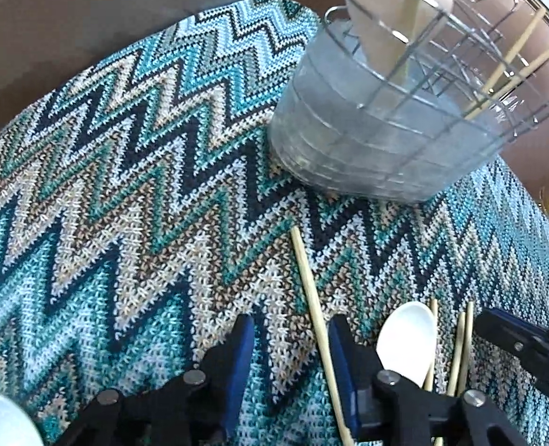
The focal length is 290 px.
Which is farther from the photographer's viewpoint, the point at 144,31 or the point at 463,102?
the point at 144,31

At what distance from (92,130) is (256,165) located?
0.111 meters

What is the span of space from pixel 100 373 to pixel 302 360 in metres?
0.102

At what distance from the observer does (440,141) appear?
0.131 m

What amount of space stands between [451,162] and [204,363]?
16.4 cm

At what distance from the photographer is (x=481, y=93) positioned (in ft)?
0.334

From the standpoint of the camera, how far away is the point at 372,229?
18.5cm

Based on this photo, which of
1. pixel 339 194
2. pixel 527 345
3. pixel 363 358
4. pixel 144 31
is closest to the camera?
pixel 363 358

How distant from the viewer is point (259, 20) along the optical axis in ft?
0.853

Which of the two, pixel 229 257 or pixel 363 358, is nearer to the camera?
pixel 363 358

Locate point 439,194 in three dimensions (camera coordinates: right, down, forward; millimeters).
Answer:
(143, -27, 226)

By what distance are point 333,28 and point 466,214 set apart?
212 mm

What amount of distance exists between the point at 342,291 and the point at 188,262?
8.6 cm

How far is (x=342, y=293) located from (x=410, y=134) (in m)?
0.094

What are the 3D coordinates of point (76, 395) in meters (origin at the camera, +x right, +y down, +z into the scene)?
(-0.096, 0.079, 0.097)

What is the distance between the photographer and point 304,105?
0.139 m

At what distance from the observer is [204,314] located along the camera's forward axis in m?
0.134

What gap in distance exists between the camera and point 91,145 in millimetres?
151

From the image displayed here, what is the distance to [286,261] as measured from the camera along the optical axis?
158 millimetres

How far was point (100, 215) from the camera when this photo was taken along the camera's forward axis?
13.7 cm

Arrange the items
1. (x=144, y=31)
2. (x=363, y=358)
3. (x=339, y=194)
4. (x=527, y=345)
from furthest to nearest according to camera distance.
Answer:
(x=144, y=31) > (x=339, y=194) > (x=527, y=345) > (x=363, y=358)

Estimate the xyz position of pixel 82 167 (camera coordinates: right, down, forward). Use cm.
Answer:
(-11.3, -3.5, 14.4)

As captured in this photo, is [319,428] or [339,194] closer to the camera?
[319,428]
